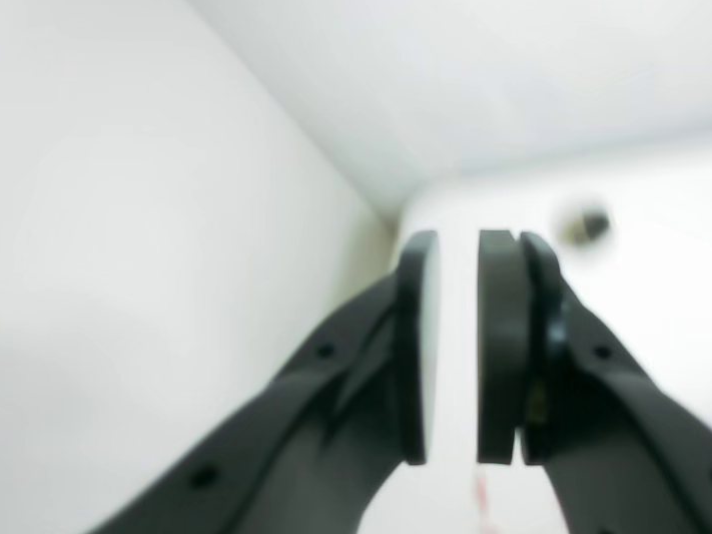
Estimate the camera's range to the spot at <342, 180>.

29.3 inches

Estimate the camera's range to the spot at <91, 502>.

20.0 inches

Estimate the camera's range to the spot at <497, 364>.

3.6 inches

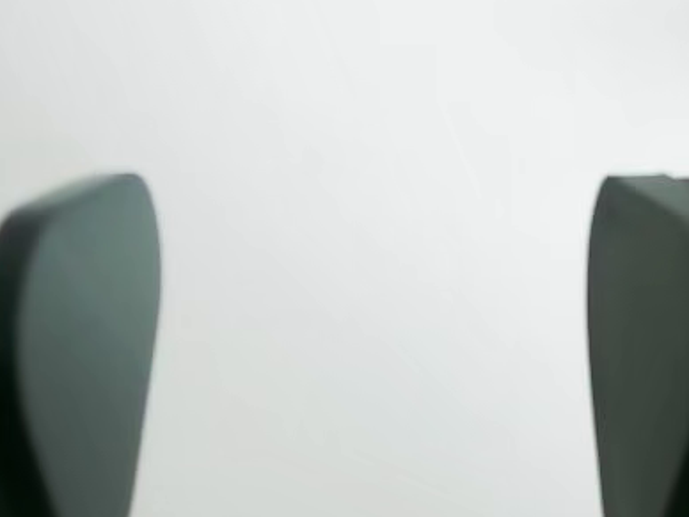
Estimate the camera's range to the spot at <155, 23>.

8.2 inches

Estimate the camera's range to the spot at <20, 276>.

3.4 inches

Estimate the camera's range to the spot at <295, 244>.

8.1 inches

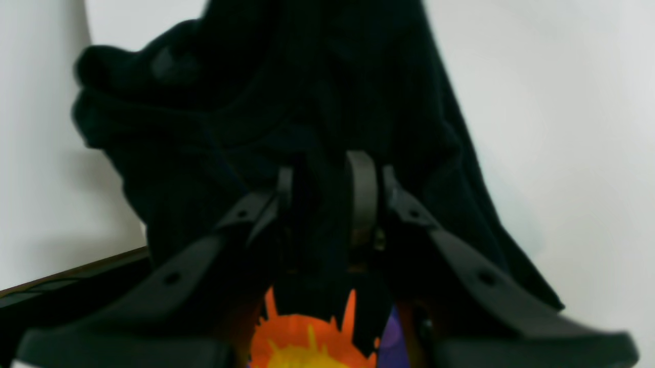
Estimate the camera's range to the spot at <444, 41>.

6.2 inches

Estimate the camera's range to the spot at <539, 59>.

5.8 inches

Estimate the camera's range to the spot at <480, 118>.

6.2 inches

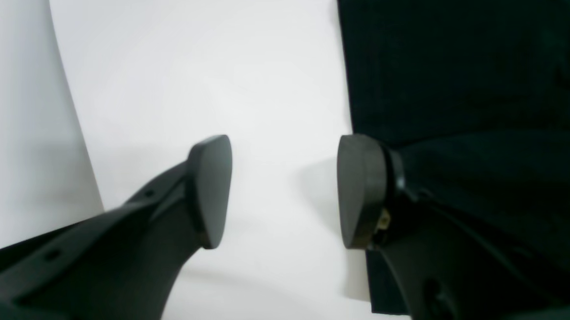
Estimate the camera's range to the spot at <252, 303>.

9.8 inches

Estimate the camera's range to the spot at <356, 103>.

7.4 inches

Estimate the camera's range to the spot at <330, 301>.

8.5 inches

